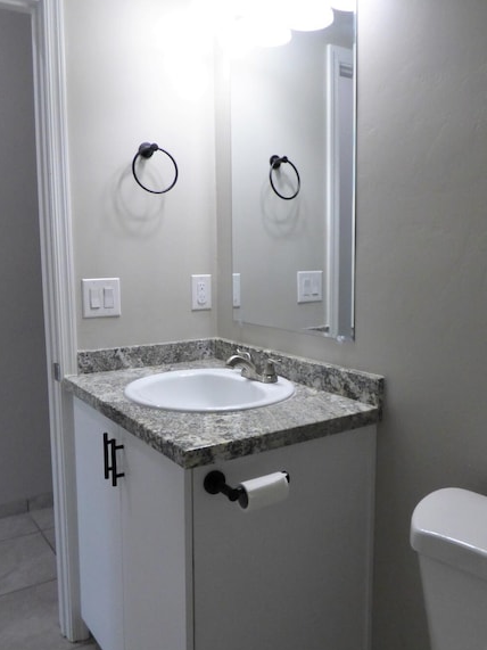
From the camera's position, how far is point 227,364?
1.73 m

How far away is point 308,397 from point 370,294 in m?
0.30

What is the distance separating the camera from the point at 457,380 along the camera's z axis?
115 centimetres

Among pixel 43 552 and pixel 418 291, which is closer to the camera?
pixel 418 291

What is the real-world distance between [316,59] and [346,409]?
921 mm

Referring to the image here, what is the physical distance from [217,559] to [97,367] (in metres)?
0.79

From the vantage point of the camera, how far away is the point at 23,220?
2.57m

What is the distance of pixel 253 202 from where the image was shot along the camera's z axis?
1.77m

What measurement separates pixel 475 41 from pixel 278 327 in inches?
35.2

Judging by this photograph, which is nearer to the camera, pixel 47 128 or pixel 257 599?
pixel 257 599

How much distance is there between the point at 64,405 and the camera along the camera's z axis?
172cm

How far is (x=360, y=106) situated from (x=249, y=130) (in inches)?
19.5

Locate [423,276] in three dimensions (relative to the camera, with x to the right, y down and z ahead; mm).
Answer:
(389, -106, 1207)

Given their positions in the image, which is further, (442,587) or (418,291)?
(418,291)

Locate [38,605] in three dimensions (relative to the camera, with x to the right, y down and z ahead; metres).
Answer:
(-0.71, 0.98, 1.98)

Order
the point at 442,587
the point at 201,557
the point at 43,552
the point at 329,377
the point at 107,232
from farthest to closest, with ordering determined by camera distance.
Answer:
1. the point at 43,552
2. the point at 107,232
3. the point at 329,377
4. the point at 201,557
5. the point at 442,587

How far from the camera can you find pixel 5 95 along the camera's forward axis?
2.47 meters

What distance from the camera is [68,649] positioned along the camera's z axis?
5.75 feet

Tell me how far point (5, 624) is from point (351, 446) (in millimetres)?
1369

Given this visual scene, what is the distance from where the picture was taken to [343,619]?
1.36m

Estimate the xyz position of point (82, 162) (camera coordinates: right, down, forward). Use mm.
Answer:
(-474, -480, 1663)

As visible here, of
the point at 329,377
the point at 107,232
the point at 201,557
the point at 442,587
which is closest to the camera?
the point at 442,587

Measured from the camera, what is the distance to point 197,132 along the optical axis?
1.88 meters
